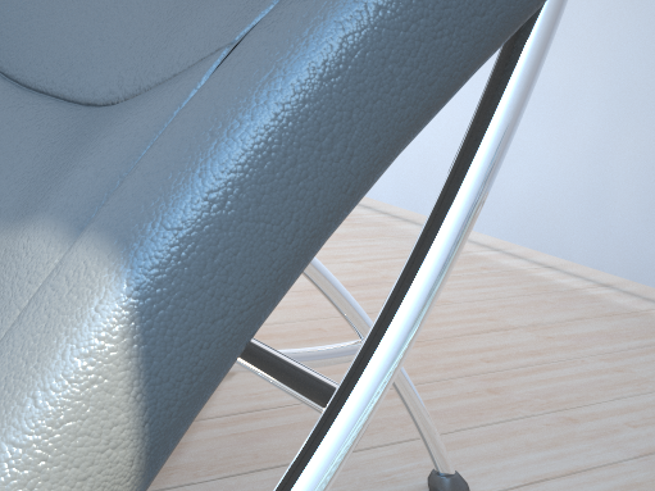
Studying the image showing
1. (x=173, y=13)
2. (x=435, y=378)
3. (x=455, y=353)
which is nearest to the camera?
(x=173, y=13)

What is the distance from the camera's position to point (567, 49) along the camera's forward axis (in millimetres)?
3744

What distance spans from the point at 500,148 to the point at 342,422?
0.16 m

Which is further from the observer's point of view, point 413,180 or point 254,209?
point 413,180

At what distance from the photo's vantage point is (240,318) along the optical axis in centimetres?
50

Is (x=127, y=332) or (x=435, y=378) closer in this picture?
(x=127, y=332)

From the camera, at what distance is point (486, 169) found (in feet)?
1.92

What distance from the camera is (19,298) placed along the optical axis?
540 millimetres

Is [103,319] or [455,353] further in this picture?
[455,353]

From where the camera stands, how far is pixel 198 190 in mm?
484

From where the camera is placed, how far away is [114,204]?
1.68 ft

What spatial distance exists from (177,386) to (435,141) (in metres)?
3.85

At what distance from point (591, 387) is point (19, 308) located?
2.27 meters

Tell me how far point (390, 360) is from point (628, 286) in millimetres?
3154

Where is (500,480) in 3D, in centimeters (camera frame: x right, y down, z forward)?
(32, 43, 208)

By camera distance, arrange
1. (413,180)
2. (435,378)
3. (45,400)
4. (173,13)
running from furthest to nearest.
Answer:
(413,180) → (435,378) → (173,13) → (45,400)

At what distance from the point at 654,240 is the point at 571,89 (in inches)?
22.9

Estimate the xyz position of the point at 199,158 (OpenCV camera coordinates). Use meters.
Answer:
(-0.06, -0.04, 0.49)

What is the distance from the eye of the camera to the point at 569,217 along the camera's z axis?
12.4 feet

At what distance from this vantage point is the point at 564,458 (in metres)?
2.21

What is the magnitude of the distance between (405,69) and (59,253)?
18cm

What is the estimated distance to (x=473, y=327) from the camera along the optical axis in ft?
10.0

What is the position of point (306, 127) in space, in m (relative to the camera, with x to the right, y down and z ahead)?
(-0.01, -0.05, 0.50)
